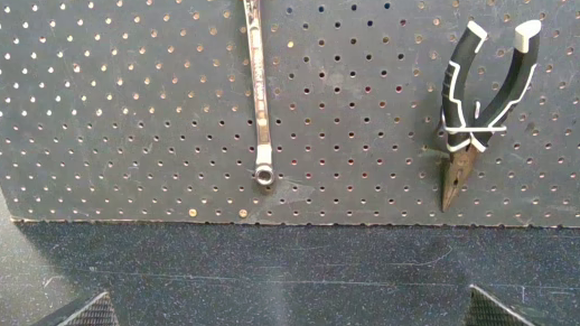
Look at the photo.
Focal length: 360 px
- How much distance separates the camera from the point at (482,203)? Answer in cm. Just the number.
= 34.2
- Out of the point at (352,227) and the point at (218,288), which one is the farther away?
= point at (352,227)
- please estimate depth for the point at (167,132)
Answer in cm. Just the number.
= 34.2
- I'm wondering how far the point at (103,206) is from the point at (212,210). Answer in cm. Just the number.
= 11.7
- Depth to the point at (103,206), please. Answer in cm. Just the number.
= 37.5
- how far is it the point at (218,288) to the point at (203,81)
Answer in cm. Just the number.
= 18.0
